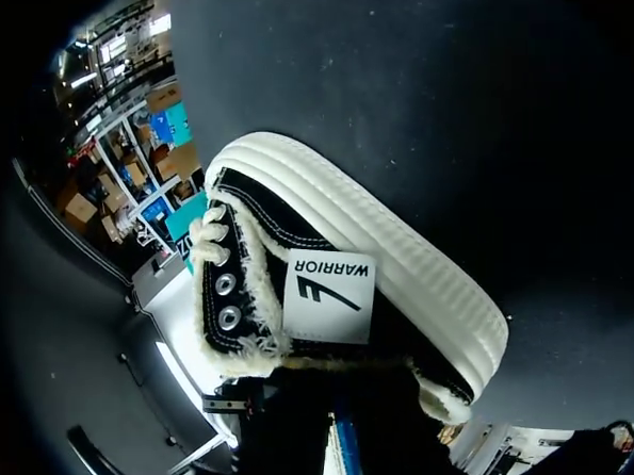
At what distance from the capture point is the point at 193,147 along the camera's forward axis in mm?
1392

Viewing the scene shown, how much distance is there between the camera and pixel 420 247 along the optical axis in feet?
0.292

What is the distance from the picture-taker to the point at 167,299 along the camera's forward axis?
2918 mm

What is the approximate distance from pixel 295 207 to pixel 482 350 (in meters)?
0.105

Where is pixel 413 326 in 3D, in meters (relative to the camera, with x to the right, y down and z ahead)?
(0.036, 0.033, 0.074)

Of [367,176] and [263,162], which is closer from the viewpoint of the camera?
[367,176]

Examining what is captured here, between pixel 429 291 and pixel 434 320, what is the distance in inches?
0.45

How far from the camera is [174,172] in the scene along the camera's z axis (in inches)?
91.51

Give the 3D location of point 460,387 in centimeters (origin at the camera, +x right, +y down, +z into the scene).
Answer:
(5.6, 5.8, 6.0)

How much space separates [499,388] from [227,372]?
0.572 feet

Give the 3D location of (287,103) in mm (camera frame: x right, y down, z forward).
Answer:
(-18, -76, 110)

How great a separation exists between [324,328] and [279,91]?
0.407 feet

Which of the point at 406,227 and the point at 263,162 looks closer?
the point at 406,227

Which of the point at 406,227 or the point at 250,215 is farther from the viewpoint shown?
the point at 250,215

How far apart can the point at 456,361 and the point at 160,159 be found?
2.899 meters

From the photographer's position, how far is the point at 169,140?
1095 mm

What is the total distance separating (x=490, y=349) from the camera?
0.062m

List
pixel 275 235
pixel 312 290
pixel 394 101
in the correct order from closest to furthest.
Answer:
pixel 394 101
pixel 312 290
pixel 275 235

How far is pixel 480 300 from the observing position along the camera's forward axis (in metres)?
0.071

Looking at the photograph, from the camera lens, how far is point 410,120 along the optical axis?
0.213 feet

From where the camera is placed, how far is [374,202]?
0.103 metres

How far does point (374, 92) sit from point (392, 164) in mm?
31

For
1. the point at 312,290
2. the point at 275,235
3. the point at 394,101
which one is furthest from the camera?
the point at 275,235
